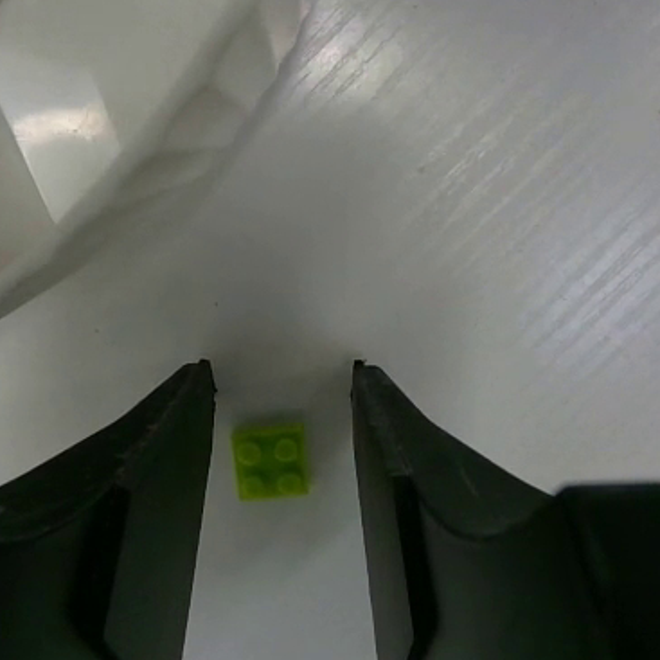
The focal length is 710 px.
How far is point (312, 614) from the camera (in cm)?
16.3
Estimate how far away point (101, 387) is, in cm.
15.1
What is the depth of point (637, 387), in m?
0.153
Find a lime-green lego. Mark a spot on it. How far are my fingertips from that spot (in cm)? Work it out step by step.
Where the fingertips would meet: pixel (278, 381), depth: about 14.9 cm
Lime-green lego: pixel (270, 454), depth: about 15.3 cm
Forward = object depth - fingertip depth = 15.3 - 14.9 = 0.4 cm
Right of the fingertips: about -0.2 cm
Down from the fingertips: about 1.6 cm
Distance = sqrt(forward^2 + right^2 + down^2) = sqrt(0.4^2 + (-0.2)^2 + 1.6^2) = 1.7 cm
